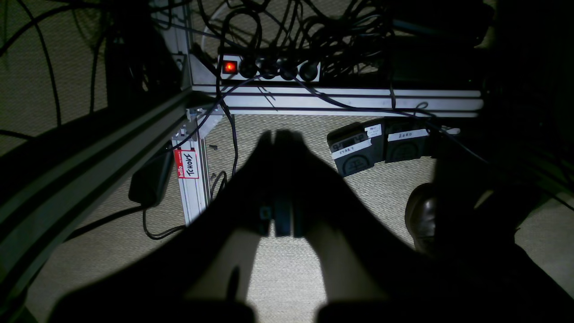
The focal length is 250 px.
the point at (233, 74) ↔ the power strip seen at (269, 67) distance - 7.1 cm.
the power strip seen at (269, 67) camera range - 47.8 cm.
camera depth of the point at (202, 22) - 45.2 cm.
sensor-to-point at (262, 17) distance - 47.2 cm.
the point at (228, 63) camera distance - 47.3 cm.
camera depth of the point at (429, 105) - 50.0 cm.
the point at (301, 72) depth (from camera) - 48.5 cm.
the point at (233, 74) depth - 47.9 cm.
